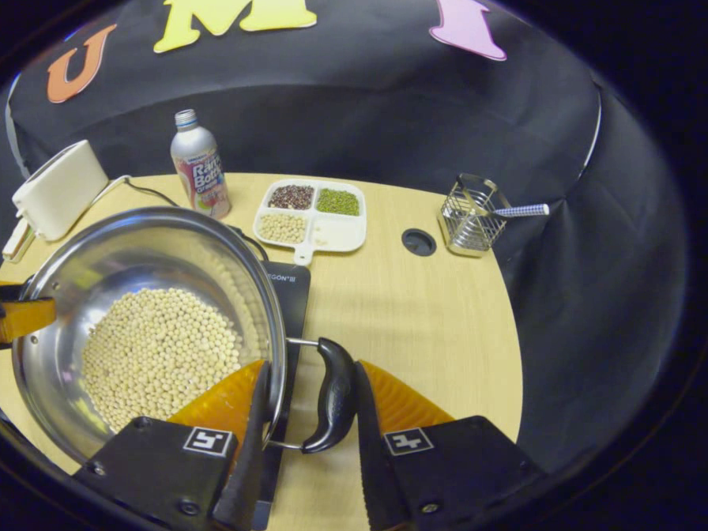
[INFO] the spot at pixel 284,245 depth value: 31.7 cm
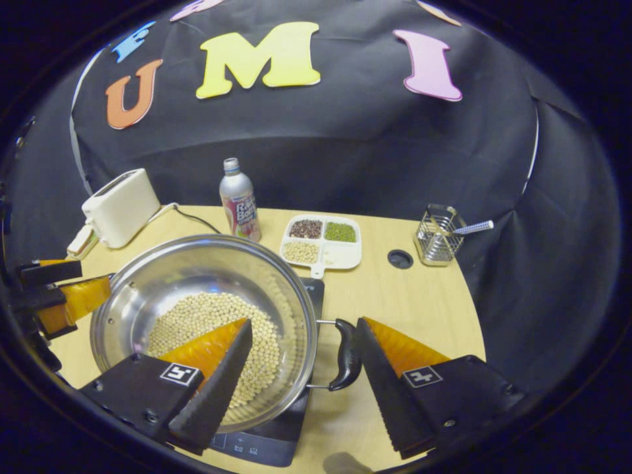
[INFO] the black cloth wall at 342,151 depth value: 52.0 cm
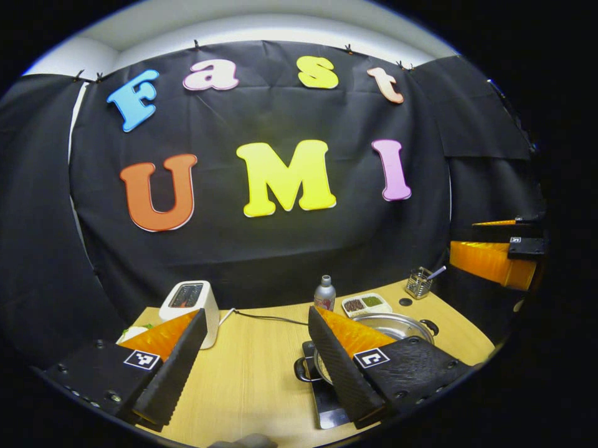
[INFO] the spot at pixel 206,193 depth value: 62.9 cm
